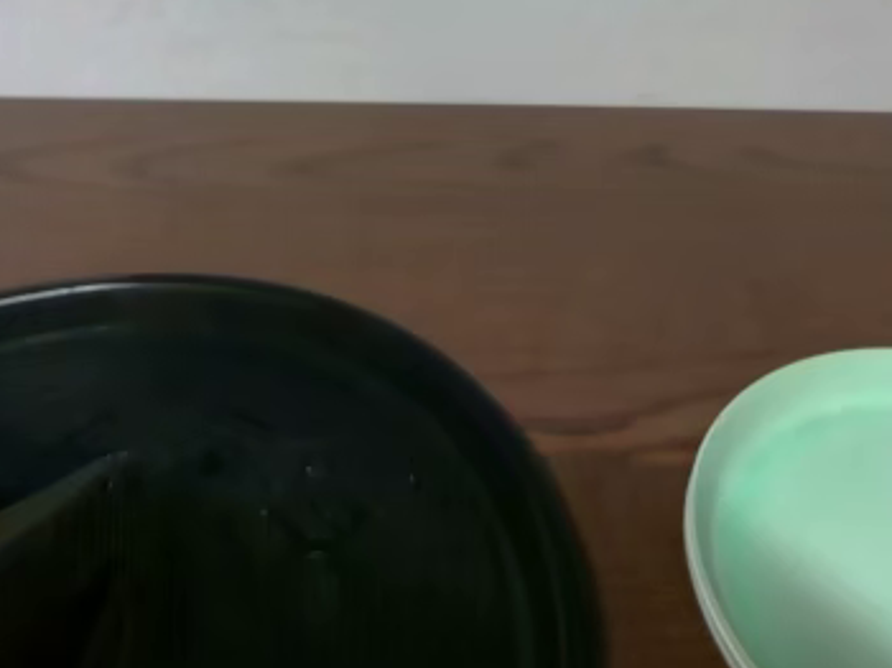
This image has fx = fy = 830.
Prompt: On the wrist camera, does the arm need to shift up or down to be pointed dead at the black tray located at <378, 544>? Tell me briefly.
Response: Down, as the camera sees it.

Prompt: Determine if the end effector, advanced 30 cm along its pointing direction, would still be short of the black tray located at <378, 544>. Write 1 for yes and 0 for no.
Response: 0

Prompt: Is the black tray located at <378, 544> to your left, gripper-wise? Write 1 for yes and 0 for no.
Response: 1

